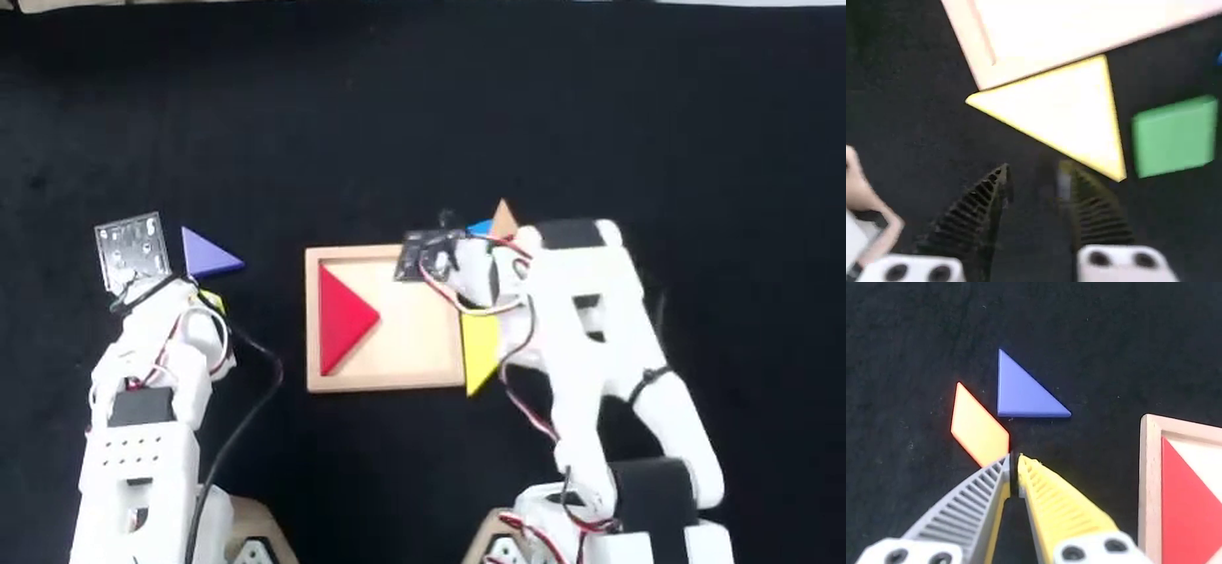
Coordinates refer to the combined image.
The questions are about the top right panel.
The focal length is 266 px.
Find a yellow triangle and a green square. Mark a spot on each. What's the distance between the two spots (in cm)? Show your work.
Yellow triangle: at (1063, 120), depth ≈ 14.8 cm
Green square: at (1175, 144), depth ≈ 14.3 cm
Offset in the image plane ≈ 6.0 cm
Depth offset = 14.8 − 14.3 = 0.5 cm
Total distance = √(offset in the image plane² + depth offset²) = √(6.0² + 0.5²) = 6.0 cm
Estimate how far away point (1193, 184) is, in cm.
16.7
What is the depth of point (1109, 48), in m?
0.129
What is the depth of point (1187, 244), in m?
0.191
